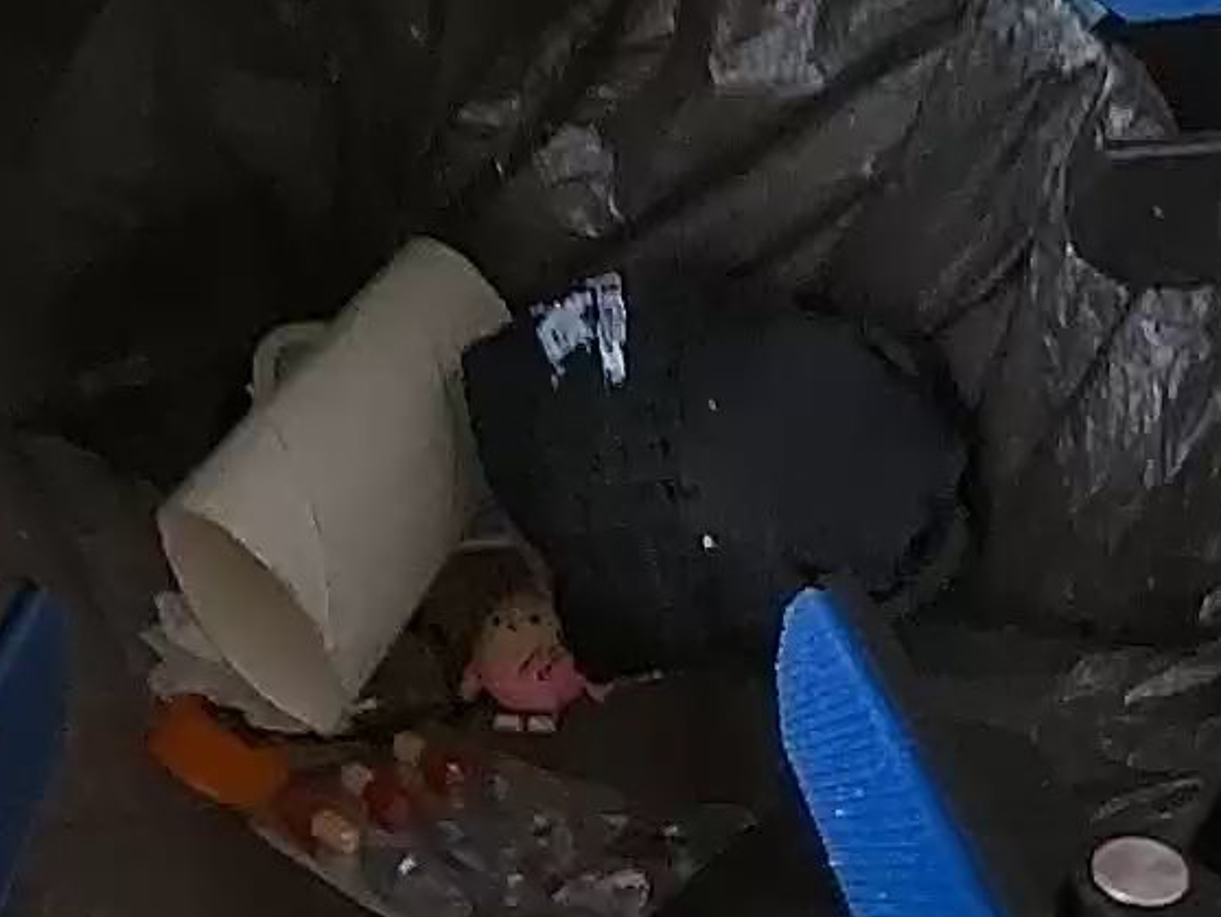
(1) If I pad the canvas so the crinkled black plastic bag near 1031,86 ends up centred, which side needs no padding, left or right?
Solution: left
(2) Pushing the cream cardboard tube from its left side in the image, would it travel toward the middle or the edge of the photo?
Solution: the middle
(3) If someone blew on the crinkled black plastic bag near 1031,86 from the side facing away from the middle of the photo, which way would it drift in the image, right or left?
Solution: left
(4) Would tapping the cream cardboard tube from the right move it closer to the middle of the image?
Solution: no
